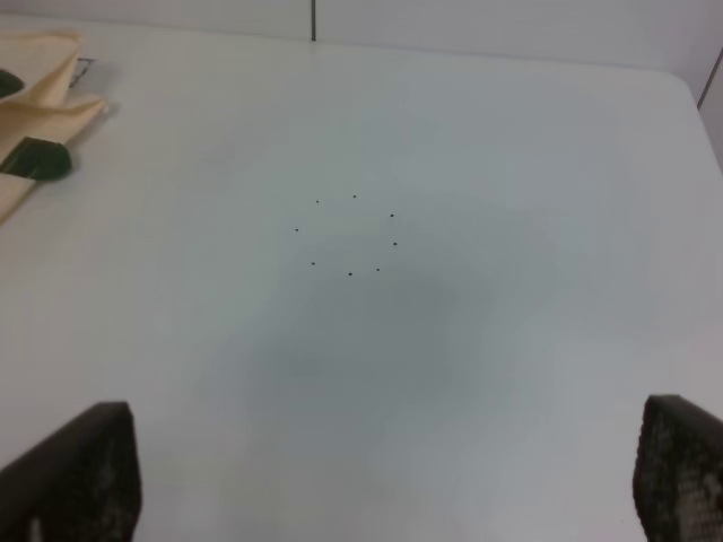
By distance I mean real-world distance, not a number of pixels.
the spot at pixel [123, 439] → the spot at pixel [482, 85] length: 615 millimetres.
farther one between the spot at pixel [482, 85] and the spot at pixel [650, 342]: The spot at pixel [482, 85].
depth to the spot at pixel [333, 20]: 712 millimetres.
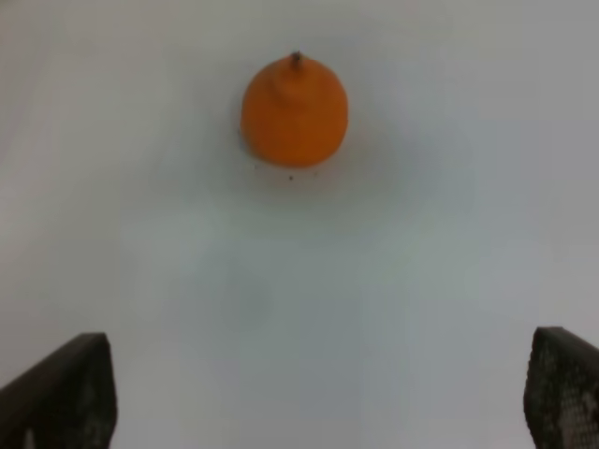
the spot at pixel [90, 36] → the spot at pixel [138, 233] length: 202 millimetres.
depth to the spot at pixel [138, 233]: 415 millimetres.
